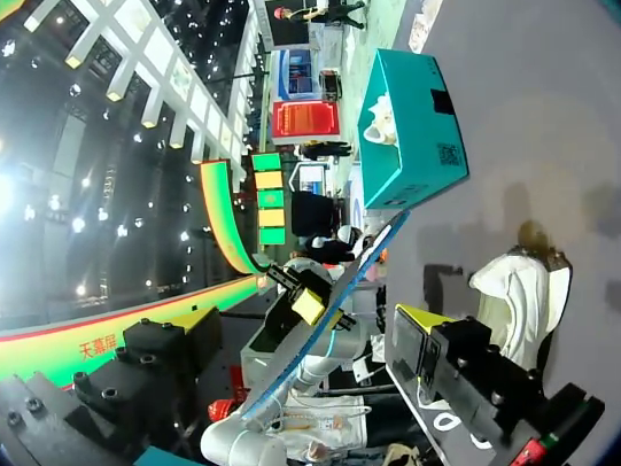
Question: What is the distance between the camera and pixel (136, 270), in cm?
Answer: 510.8 cm

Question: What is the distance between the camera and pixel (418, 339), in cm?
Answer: 8.4 cm

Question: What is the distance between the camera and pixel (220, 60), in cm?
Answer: 717.8 cm

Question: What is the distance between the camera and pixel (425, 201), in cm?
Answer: 58.3 cm

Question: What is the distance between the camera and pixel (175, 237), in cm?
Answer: 647.9 cm

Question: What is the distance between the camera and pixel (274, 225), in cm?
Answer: 834.3 cm

